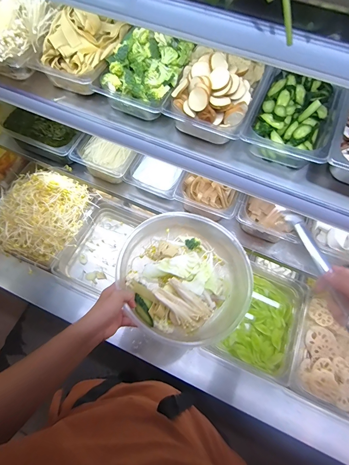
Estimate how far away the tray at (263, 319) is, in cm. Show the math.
Endpoints: (285, 277), (243, 369)
Actual size ≈ 32.2 cm
Size in pixels = √((285 − 243)² + (369 − 277)²) = 101 px
Focal length ≈ 280 px
Depth = focal length × actual size / size in pixels = 280 × 32.2 / 101 = 89.3 cm
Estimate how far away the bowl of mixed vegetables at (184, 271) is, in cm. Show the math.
Endpoints: (115, 279), (253, 279)
Actual size ≈ 32.3 cm
Size in pixels = 253 − 115 = 138 px
Depth = focal length × actual size / size in pixels = 280 × 32.3 / 138 = 65.5 cm
